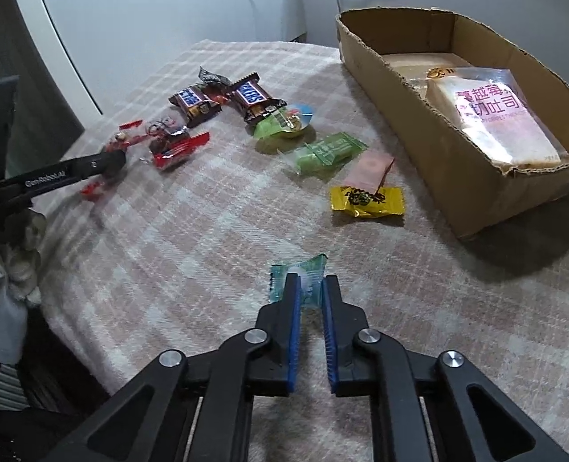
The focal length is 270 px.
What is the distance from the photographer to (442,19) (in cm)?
21.5

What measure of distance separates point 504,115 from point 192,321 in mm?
234

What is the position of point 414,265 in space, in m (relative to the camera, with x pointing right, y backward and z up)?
(0.070, -0.137, -0.020)

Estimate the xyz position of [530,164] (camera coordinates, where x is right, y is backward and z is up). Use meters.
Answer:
(0.146, -0.111, 0.038)

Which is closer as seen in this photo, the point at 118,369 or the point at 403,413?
the point at 403,413

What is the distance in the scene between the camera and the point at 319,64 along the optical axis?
10.80 inches

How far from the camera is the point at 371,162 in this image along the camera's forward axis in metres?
0.176

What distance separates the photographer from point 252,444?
104 millimetres

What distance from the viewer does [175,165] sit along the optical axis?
221 millimetres

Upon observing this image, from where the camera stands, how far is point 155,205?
199mm

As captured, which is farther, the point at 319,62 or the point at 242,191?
the point at 319,62

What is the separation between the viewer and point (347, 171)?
0.182 metres

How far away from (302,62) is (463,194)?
0.256m

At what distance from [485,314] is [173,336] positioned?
0.173 m

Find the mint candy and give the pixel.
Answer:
(305, 275)

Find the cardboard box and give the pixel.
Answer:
[520, 193]

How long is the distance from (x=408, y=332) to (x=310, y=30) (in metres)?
0.836

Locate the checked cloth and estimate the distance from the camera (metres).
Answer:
(198, 244), 0.172 metres

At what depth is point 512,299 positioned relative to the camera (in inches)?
4.34
